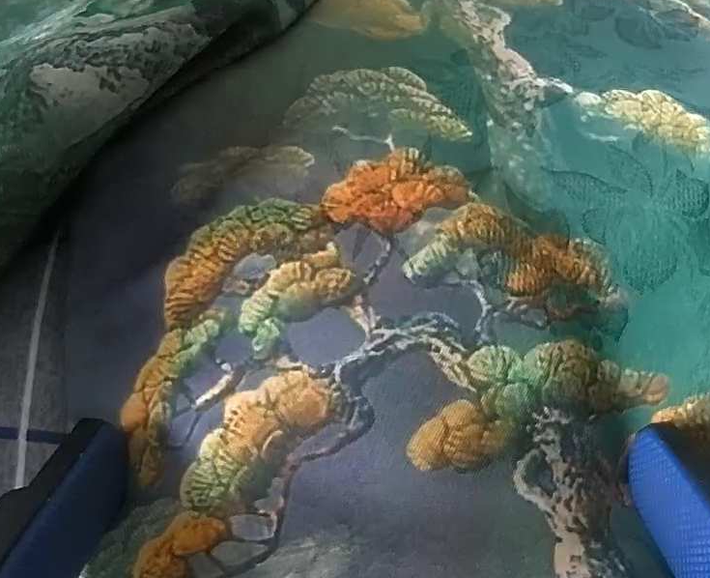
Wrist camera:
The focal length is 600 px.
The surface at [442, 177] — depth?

11.5 centimeters

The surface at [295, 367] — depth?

9.4 centimeters

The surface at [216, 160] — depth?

12.0 centimeters

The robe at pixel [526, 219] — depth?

10.9 centimeters

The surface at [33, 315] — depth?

11.0 centimeters

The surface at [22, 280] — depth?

11.4 centimeters

